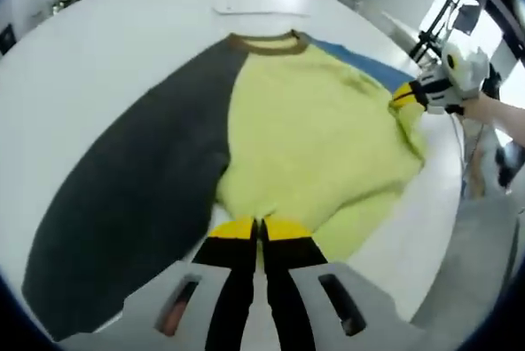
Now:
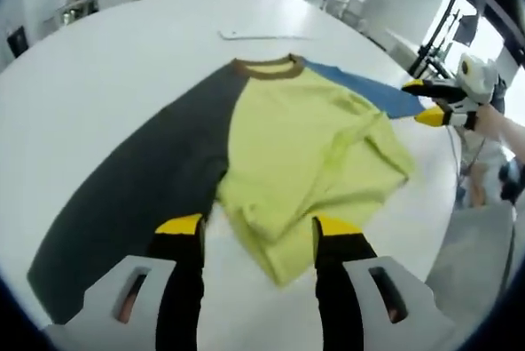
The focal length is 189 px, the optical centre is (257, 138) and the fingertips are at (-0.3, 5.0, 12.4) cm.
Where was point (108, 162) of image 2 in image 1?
[94, 149]
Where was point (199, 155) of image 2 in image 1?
[196, 140]
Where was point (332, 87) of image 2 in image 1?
[339, 66]
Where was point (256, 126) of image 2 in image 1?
[260, 107]
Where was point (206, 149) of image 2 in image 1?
[203, 135]
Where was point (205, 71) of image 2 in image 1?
[198, 47]
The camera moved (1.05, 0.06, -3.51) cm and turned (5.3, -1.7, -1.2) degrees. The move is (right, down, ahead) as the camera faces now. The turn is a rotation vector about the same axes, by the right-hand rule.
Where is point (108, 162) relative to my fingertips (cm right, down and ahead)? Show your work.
Same point in image 1: (94, 149)
Lens distortion: too large to triangulate
Depth ≈ 15.7 cm
Right of the camera ≈ -16.3 cm
Down from the camera ≈ 2.6 cm
Offset = (right, down, depth) - fingertips = (-16.3, 2.6, 15.7) - (-0.3, 5.0, 12.4) = (-16.0, -2.4, 3.3) cm
Would the fingertips close on that exact spot? no
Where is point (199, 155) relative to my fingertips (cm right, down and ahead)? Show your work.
Same point in image 1: (196, 140)
Lens distortion: small
With the camera's turn undone = (196, 140) rotated by (-5.3, 1.7, 1.2) degrees = (202, 156)
Shift in x = 202 - 199 = 3 px, too small to triangulate
Depth ≈ 18.7 cm
Right of the camera ≈ -5.9 cm
Down from the camera ≈ 1.7 cm
Offset = (right, down, depth) - fingertips = (-5.9, 1.7, 18.7) - (-0.3, 5.0, 12.4) = (-5.6, -3.3, 6.3) cm
Would the fingertips close on that exact spot? no
